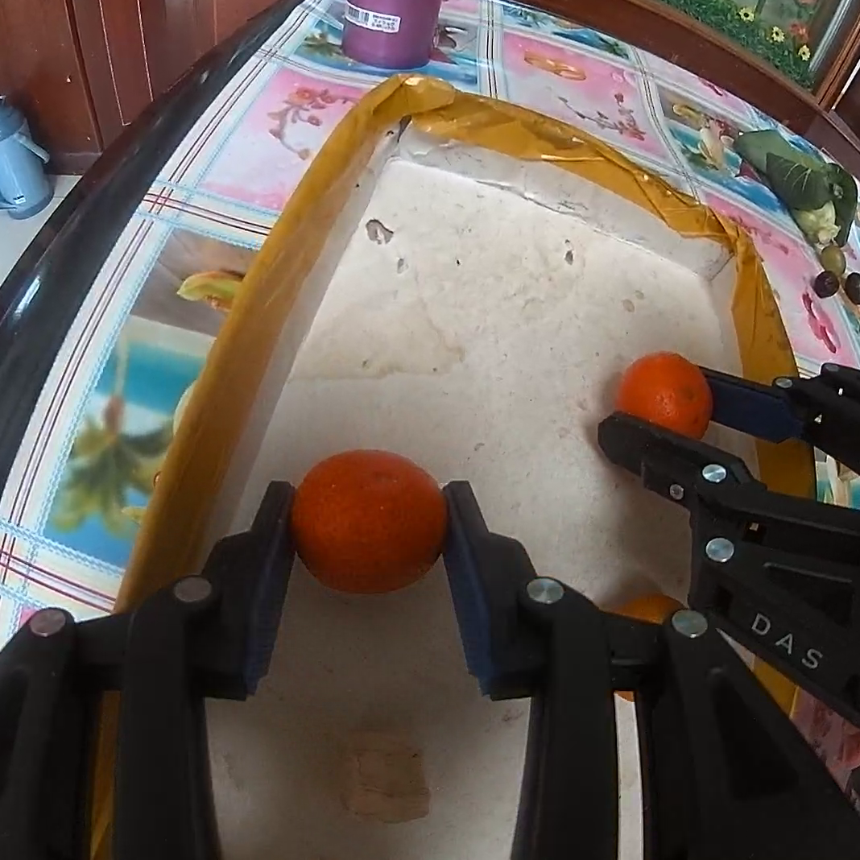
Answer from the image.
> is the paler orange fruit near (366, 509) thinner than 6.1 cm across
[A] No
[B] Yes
B
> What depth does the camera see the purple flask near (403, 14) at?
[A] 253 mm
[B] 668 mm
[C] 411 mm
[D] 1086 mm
A
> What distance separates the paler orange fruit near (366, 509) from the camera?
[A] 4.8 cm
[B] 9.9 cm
B
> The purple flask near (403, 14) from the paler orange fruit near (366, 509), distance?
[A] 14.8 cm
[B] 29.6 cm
B
